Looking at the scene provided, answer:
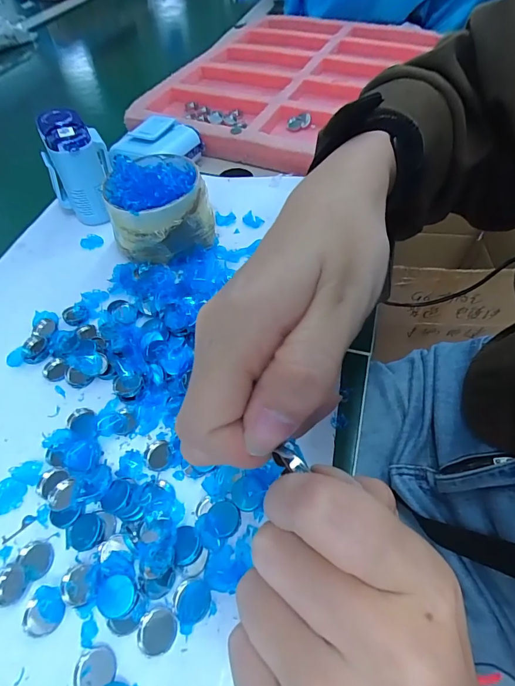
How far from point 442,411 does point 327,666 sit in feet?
1.11

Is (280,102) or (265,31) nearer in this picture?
(280,102)

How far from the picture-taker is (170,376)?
0.26 meters

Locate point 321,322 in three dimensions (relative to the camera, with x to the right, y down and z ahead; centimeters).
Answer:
(1.8, -0.6, 10.6)

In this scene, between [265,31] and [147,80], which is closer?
[265,31]

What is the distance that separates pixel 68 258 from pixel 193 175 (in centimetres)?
14.0

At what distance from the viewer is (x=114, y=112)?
4.327 ft

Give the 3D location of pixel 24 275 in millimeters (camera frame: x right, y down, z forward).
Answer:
(-200, -58, 327)

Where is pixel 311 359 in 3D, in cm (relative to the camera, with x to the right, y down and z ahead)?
(1.4, 0.4, 10.0)

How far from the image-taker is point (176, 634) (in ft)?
0.58

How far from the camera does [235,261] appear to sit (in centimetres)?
33.6

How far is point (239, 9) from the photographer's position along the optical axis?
1005 mm

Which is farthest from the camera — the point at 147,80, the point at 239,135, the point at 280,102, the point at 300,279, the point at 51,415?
the point at 147,80

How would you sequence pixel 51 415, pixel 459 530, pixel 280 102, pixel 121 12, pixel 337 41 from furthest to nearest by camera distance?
pixel 121 12
pixel 337 41
pixel 280 102
pixel 459 530
pixel 51 415

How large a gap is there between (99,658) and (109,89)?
4.787ft

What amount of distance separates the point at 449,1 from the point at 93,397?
2.953 ft

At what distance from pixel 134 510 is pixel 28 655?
0.07m

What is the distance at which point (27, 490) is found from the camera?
0.22 metres

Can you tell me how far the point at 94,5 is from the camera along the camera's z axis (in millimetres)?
911

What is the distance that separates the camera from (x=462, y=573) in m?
0.33

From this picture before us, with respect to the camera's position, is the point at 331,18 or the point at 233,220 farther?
the point at 331,18

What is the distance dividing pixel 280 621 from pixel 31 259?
35.3 cm

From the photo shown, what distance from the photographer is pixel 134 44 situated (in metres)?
1.13
